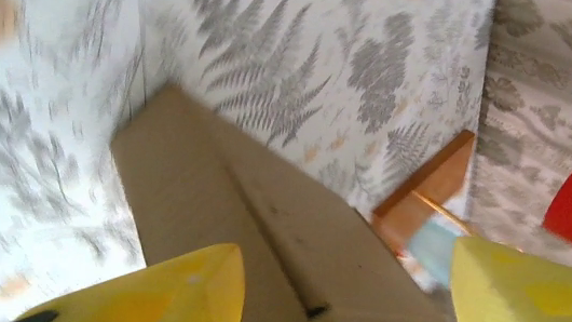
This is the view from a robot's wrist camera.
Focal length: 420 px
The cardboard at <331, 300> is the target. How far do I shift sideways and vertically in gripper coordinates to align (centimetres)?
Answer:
Move 0.5 cm to the left and 6.3 cm down.
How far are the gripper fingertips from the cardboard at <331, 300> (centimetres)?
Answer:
7.6 cm away.
